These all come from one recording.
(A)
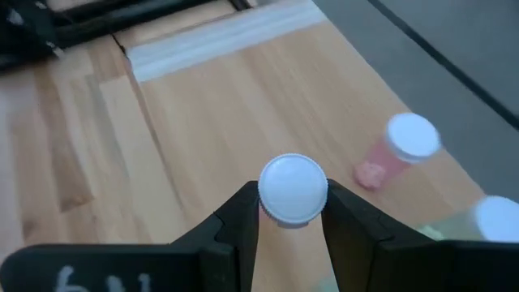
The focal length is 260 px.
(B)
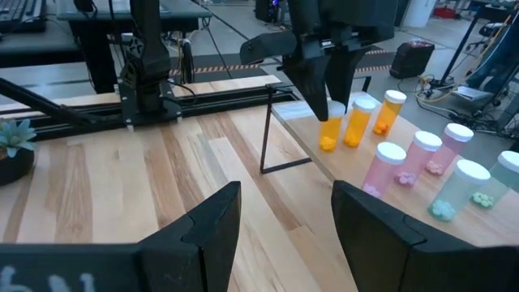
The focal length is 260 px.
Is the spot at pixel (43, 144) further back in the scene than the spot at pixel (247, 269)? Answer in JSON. {"result": true}
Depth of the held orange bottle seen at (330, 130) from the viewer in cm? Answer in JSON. {"result_cm": 32.1}
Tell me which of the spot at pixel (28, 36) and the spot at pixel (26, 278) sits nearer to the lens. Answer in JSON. {"result": "spot at pixel (26, 278)"}
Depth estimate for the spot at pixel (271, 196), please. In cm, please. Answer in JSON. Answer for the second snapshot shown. {"result_cm": 46.5}
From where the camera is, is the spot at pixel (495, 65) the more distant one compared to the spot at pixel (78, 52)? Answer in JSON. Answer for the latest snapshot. {"result": true}
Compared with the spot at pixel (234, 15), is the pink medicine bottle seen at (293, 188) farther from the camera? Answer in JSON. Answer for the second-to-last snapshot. {"result": false}
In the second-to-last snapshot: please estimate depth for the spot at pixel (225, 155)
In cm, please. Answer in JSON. {"result_cm": 19.6}
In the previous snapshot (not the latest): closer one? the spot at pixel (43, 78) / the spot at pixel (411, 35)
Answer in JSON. {"result": "spot at pixel (43, 78)"}
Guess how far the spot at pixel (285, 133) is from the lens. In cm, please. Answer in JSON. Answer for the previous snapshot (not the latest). {"result_cm": 20.5}
